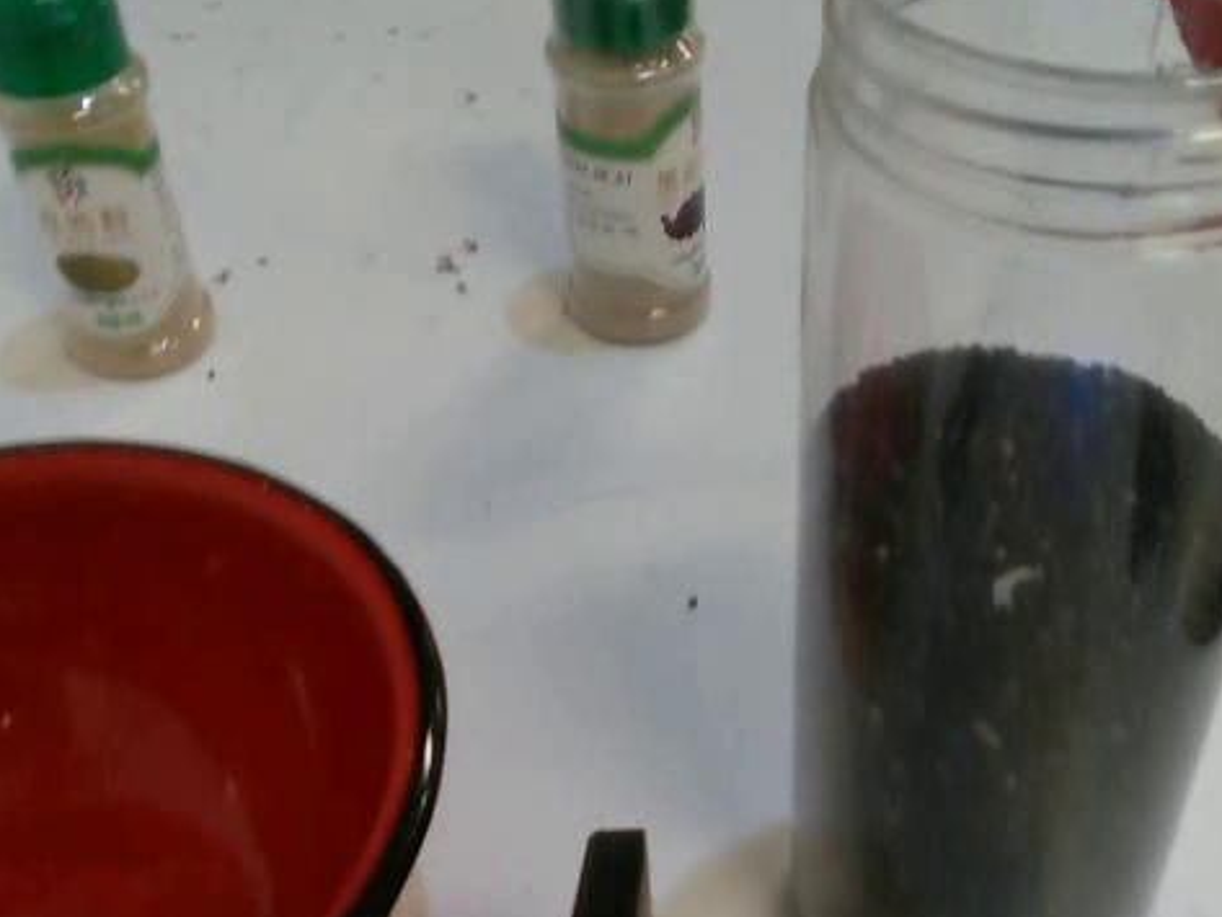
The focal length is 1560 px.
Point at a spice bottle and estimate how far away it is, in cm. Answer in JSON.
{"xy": [634, 166], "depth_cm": 37.9}
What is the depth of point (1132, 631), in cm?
19.7
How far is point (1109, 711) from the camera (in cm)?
20.7
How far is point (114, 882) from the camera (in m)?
0.30
